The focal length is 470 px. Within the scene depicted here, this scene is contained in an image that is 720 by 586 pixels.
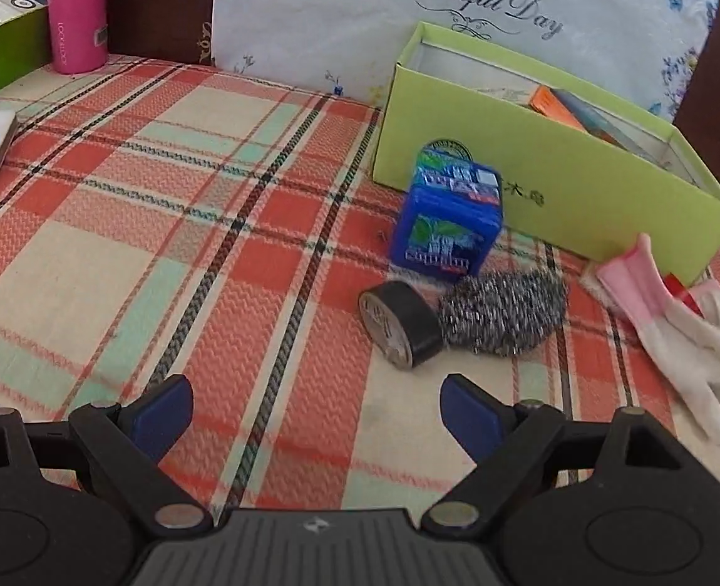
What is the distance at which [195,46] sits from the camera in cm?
40.9

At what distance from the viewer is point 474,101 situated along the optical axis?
0.261 meters

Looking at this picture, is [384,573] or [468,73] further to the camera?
[468,73]

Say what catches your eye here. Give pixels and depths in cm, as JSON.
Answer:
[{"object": "lime box", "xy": [540, 184], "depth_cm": 28.9}, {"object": "black tape roll", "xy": [399, 322], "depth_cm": 21.2}, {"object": "blue gum tin", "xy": [450, 229], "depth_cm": 24.3}, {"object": "steel scourer", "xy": [503, 310], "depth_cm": 22.6}]

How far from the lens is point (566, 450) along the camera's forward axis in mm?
92

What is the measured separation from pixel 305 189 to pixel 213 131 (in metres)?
0.096

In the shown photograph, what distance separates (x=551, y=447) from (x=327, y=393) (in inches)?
5.28

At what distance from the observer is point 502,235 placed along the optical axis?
1.033 feet

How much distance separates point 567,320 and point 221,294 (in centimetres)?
20.8

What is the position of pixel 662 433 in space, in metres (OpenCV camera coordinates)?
(0.066, 0.031, 0.082)

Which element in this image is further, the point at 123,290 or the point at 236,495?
the point at 123,290

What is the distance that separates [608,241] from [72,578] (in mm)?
348

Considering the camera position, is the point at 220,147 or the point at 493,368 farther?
the point at 220,147

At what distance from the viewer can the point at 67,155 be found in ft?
0.896

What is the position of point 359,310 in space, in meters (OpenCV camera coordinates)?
(0.000, 0.009, 0.245)

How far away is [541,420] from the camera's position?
9.5cm

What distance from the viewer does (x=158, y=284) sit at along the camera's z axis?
0.225 metres

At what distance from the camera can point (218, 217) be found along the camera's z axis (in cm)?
26.7
